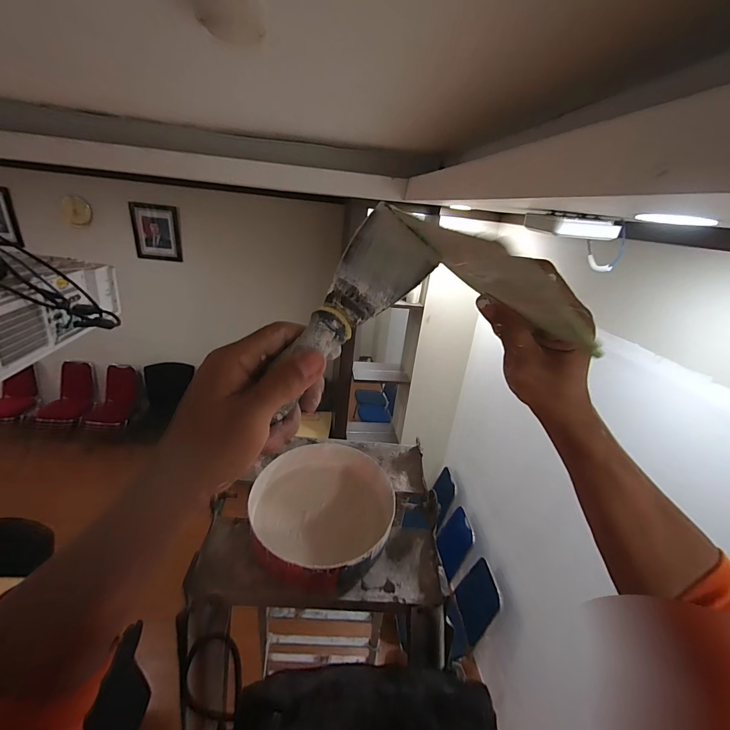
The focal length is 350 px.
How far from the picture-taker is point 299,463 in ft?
1.63

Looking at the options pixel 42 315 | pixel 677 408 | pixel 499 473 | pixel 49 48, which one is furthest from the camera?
pixel 499 473

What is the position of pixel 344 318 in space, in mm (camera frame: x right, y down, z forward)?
(-14, -33, 250)

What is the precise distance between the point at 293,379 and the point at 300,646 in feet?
5.64

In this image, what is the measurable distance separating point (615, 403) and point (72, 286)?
174.2 centimetres

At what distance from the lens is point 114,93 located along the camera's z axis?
3.097 feet

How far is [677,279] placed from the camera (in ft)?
3.79

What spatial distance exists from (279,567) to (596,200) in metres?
1.29

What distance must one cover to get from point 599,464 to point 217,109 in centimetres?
138.4

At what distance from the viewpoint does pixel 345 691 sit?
1.047 feet

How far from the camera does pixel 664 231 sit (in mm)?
1013

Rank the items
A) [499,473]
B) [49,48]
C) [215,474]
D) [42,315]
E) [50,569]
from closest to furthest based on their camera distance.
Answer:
[215,474] < [50,569] < [42,315] < [49,48] < [499,473]

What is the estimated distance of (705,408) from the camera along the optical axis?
3.569 ft

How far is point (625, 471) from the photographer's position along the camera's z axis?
286 mm

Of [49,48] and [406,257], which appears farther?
[49,48]

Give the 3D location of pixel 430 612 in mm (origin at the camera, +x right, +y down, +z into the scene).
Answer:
(71, 269, 385)

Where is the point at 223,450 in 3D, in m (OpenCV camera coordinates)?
(-0.083, 0.050, 0.209)

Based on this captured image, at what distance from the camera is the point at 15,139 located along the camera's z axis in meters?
0.80

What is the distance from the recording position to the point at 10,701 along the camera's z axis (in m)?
0.21

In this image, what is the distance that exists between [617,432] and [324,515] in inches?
54.16

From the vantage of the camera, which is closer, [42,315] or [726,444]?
[42,315]

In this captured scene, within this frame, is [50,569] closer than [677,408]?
Yes

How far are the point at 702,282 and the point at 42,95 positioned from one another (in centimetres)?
182.5
